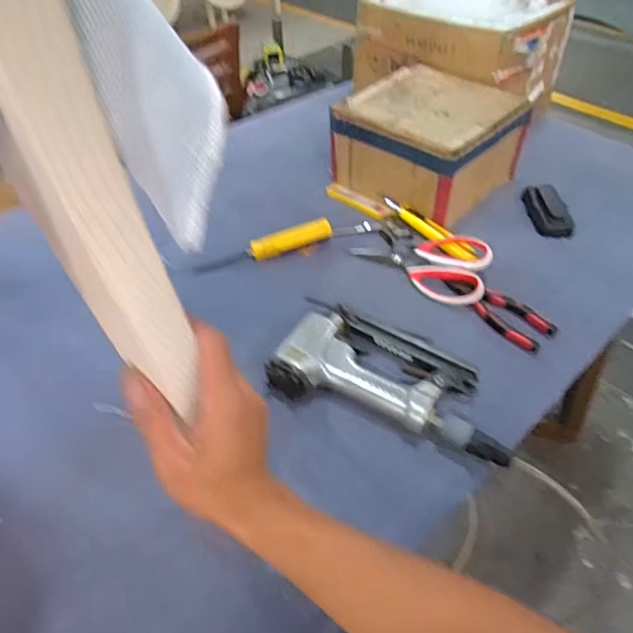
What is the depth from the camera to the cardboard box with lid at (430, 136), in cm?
77.0
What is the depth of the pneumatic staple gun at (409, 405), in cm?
53.4
